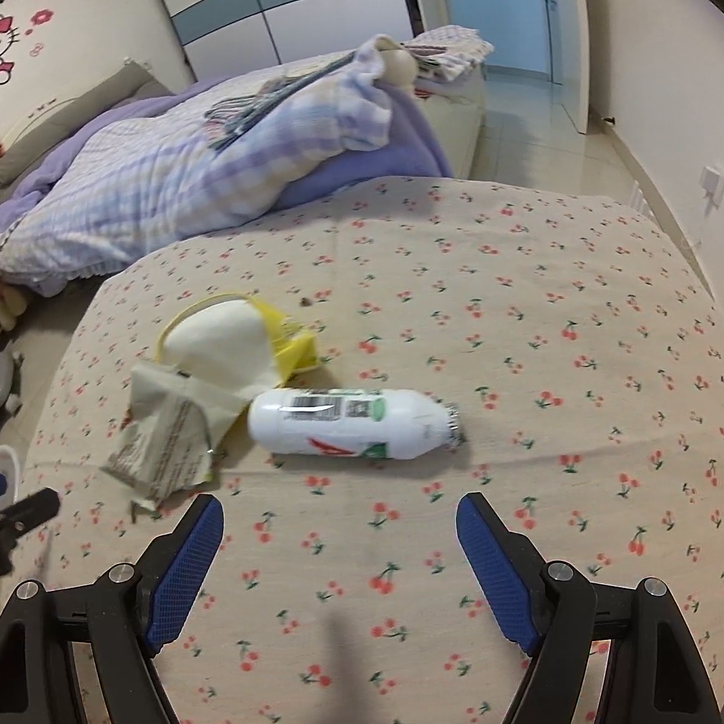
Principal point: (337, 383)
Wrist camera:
(1) With axes x right, y down, z forward, give the vector in mm that goes from the camera to the small white bottle.
Solution: (-6, 10, 194)
